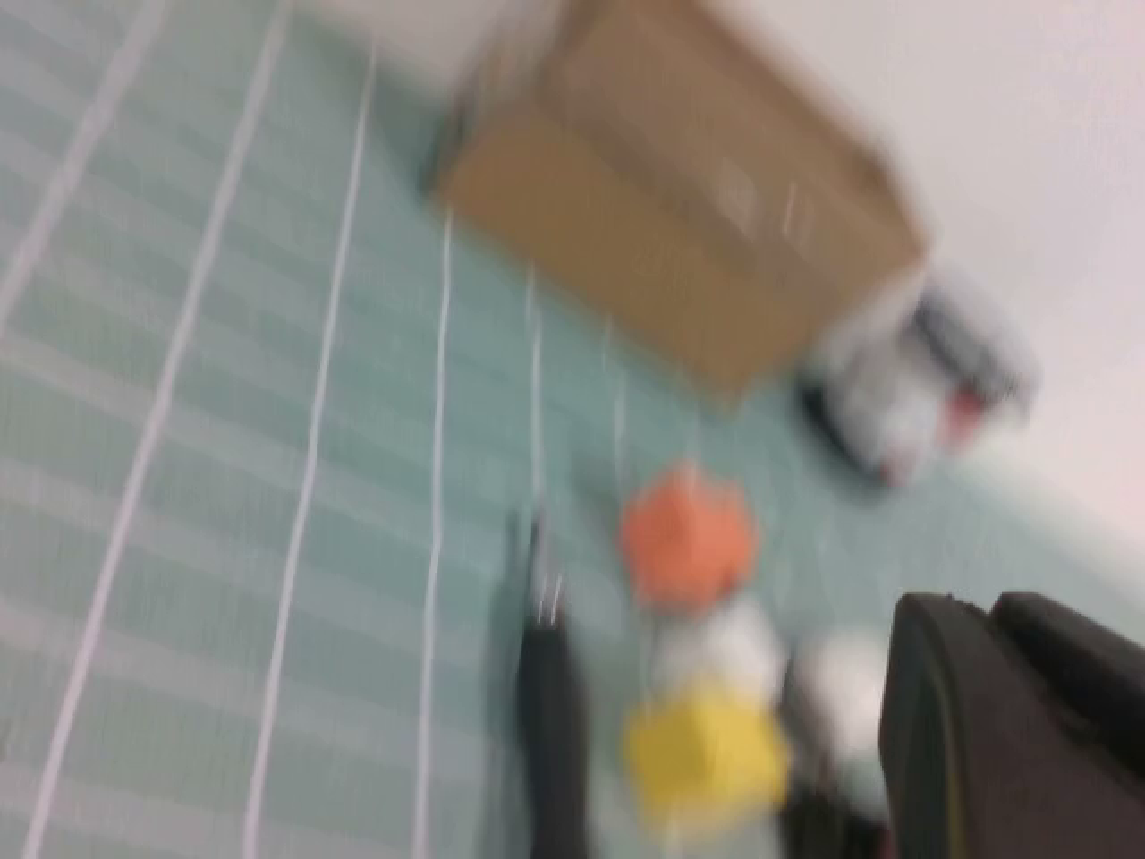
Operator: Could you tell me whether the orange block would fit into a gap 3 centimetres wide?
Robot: nope
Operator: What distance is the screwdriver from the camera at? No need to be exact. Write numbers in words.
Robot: thirty-three centimetres
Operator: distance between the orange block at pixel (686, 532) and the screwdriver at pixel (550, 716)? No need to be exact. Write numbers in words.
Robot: ten centimetres
